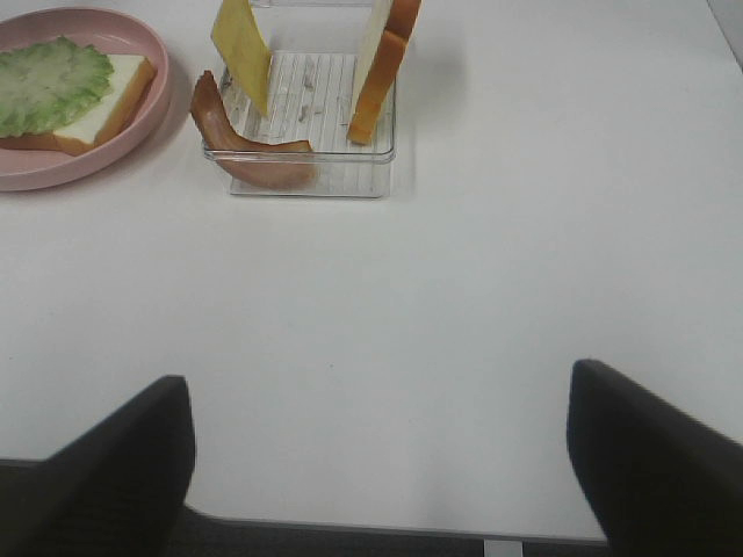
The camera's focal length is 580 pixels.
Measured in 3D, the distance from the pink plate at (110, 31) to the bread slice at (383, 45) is 11 inches.
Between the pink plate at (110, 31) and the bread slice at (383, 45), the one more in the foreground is the bread slice.
